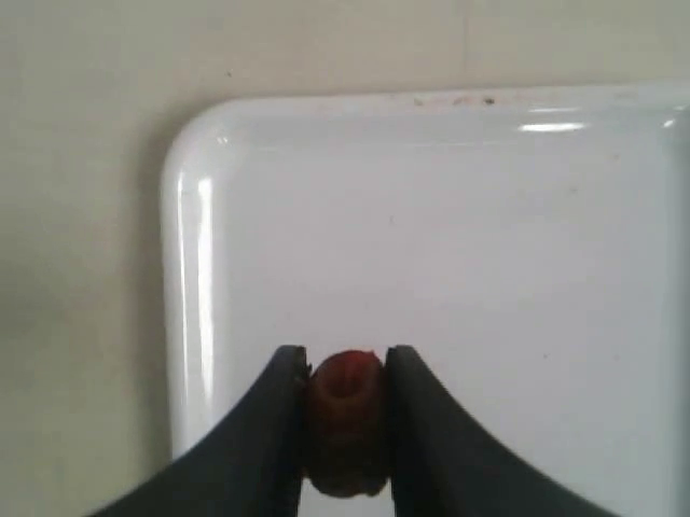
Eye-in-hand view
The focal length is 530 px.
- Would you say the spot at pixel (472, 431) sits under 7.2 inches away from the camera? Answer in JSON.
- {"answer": true}
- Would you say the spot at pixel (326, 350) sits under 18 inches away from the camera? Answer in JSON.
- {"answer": true}
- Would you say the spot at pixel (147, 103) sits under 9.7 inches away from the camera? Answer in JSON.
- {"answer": true}
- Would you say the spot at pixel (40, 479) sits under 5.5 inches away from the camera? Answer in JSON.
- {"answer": false}
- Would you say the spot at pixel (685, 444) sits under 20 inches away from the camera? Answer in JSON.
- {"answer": true}
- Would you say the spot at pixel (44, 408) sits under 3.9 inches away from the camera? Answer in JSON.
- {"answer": false}
